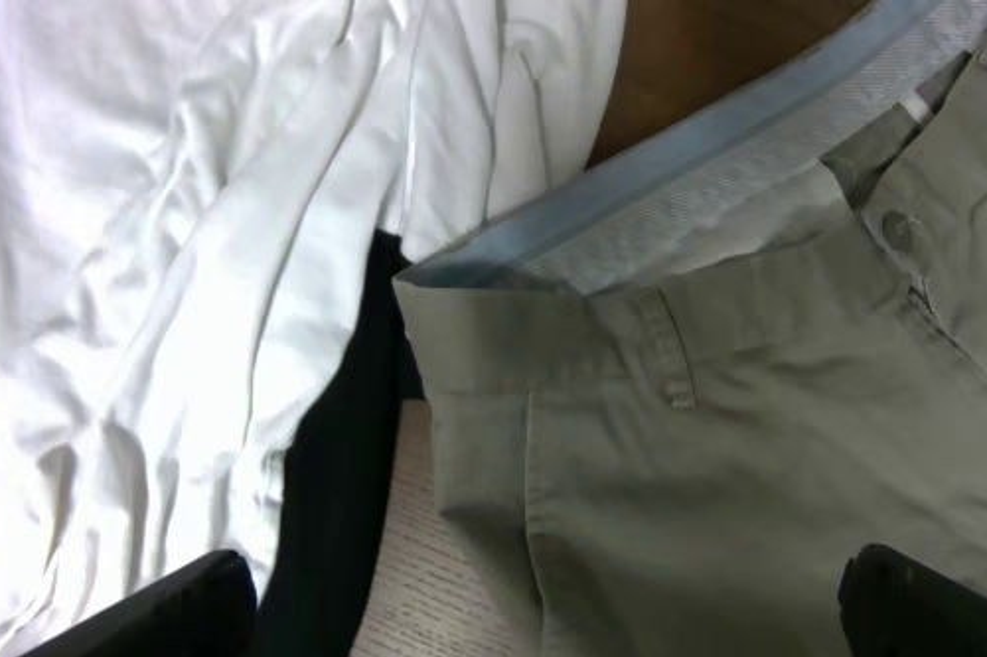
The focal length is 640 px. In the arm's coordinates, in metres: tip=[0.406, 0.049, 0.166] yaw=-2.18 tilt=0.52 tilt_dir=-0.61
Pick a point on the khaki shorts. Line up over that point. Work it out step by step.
Khaki shorts: pixel (893, 383)
Where the gripper would land: (546, 464)
Gap right in the image ~ 0.145 m
Gap up in the image ~ 0.034 m
Image right, in the arm's axes = (cos(yaw), sin(yaw)) = (cos(-2.18), sin(-2.18)) = (-0.572, -0.820)
Image up, in the arm's axes = (-sin(yaw), cos(yaw)) = (0.820, -0.572)
Move = gap right * image right + gap up * image up = 0.145 * (-0.572, -0.820) + 0.034 * (0.820, -0.572) = (-0.055, -0.138) m
Goal = tip + move = (0.406, 0.049) + (-0.055, -0.138) = (0.351, -0.089) m
Distance to move = sqrt((-0.055)**2 + (-0.138)**2) = 0.149 m
Already lined up (within 0.02 m)? 0.149 >= 0.02, so no
